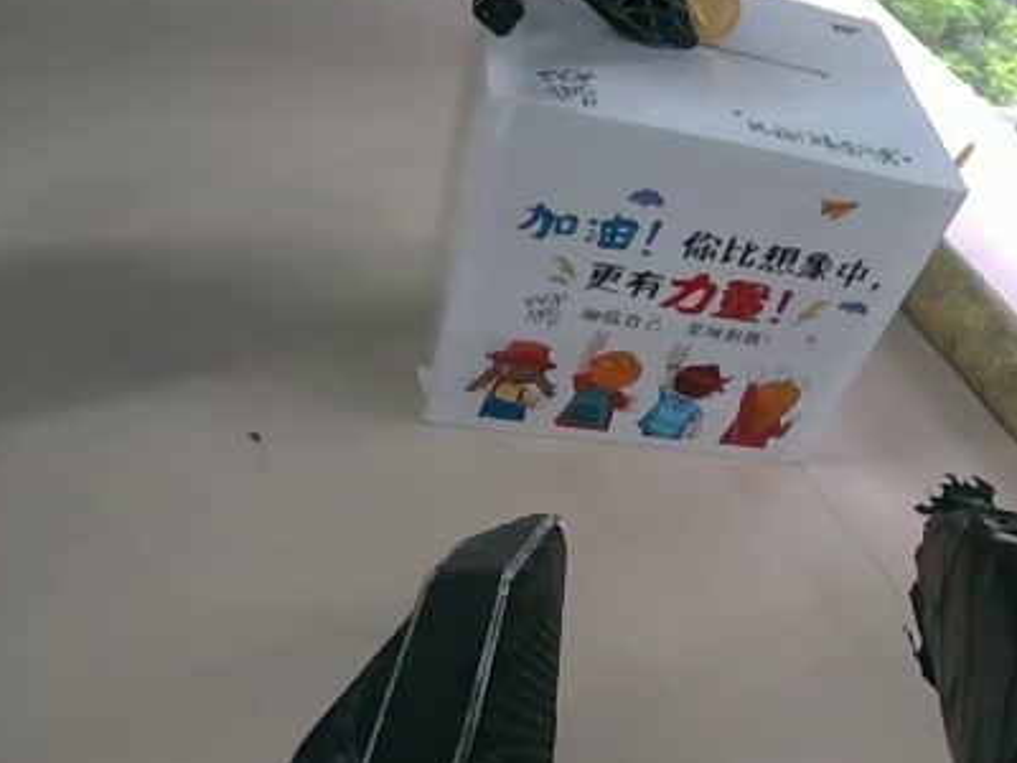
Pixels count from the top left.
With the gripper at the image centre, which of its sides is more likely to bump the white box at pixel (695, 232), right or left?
right
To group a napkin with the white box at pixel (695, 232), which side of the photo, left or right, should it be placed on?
right
